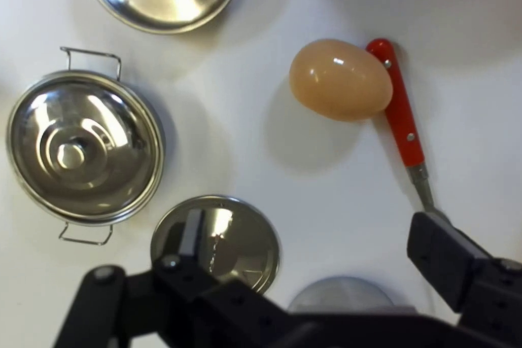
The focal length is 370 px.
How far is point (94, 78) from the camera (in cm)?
21.6
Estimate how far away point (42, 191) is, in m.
0.235
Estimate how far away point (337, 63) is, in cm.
20.4
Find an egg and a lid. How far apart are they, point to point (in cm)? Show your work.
Egg: pixel (340, 81), depth ≈ 20.4 cm
Lid: pixel (85, 143), depth ≈ 22.1 cm
Offset in the image plane ≈ 15.0 cm
Depth offset = 22.1 - 20.4 = 1.7 cm
Distance = √(offset in the image plane² + depth offset²) = √(15.0² + 1.7²) = 15.1 cm
